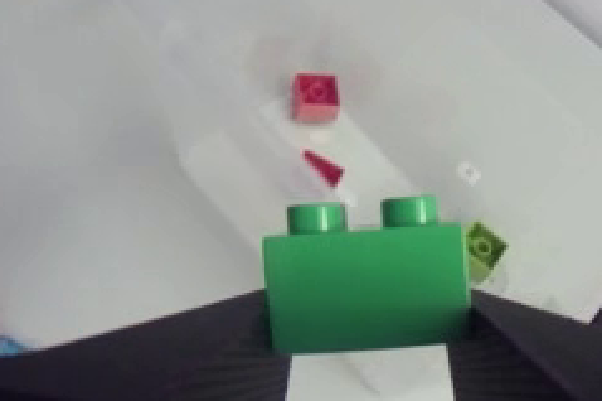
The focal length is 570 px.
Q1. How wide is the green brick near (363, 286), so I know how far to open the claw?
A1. 1.9 cm

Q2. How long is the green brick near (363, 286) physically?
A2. 3.2 cm

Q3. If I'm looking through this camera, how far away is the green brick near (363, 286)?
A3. 9.1 cm

